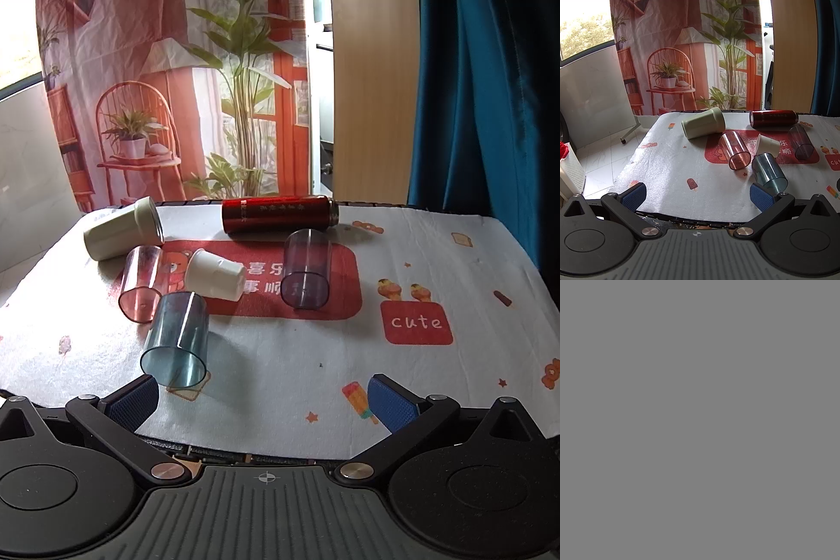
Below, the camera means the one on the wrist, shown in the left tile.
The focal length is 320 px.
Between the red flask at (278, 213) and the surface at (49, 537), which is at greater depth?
the red flask at (278, 213)
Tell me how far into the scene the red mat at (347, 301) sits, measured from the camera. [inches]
16.7 inches
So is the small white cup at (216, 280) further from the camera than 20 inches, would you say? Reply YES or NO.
NO
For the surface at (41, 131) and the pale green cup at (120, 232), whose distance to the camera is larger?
the surface at (41, 131)
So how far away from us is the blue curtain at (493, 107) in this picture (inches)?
16.5 inches
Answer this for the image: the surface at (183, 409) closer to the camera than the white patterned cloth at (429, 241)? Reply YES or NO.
YES
